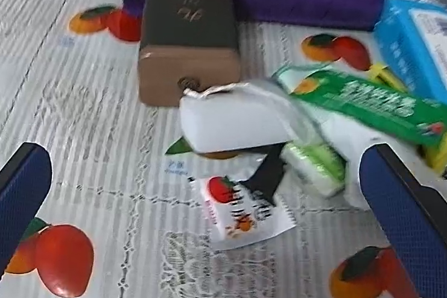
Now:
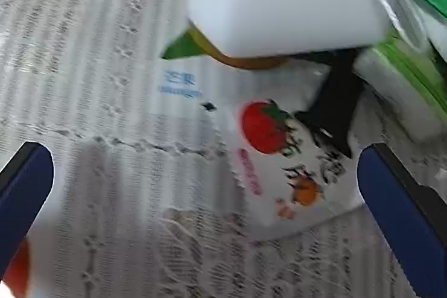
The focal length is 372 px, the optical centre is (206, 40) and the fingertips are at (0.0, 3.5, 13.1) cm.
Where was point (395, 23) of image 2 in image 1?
[290, 132]
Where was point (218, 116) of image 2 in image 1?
[196, 184]
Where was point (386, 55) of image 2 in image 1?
[297, 147]
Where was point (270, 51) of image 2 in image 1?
[221, 149]
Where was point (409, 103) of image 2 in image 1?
[313, 174]
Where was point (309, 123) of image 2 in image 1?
[249, 187]
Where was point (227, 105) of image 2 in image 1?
[201, 178]
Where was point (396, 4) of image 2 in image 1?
[292, 120]
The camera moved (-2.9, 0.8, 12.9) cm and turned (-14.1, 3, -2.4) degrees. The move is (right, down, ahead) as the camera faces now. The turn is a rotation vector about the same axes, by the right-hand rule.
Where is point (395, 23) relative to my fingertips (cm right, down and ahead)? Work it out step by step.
In image 1: (290, 132)
Lens distortion: too large to triangulate
Estimated depth ≈ 13.9 cm
Right of the camera ≈ 7.8 cm
Down from the camera ≈ -0.7 cm
Offset = (right, down, depth) - fingertips = (7.8, -0.7, 13.9) - (0.0, 3.5, 13.1) = (7.8, -4.2, 0.8) cm
Would the fingertips close on that exact spot? no
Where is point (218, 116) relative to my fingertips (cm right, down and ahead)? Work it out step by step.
In image 1: (196, 184)
Lens distortion: small
Without the rotation = (196, 184) rotated by (14.1, -3, 2.4) degrees = (174, 85)
Disparity in x = 174 - 218 = -44 px
Pixels from centre = 174 - 206 = -32 px
Depth = (focal length · move right - pixels from centre · move ahead) / disparity = (372 · (-2.9) - (-32) · 12.9) / (-44) = (-1078.8 - (-412.8)) / (-44) = -666 / (-44) = 15.1 cm
Right of the camera = (x - centre x) · depth / focal length = (218 - 206) · 15.1 / 372 = 0.5 cm
Down from the camera = (y - centre y) · depth / focal length = (116 - 40) · 15.1 / 372 = 3.1 cm
Offset = (right, down, depth) - fingertips = (0.5, 3.1, 15.1) - (0.0, 3.5, 13.1) = (0.5, -0.4, 2.0) cm
Would the fingertips close on that exact spot? no
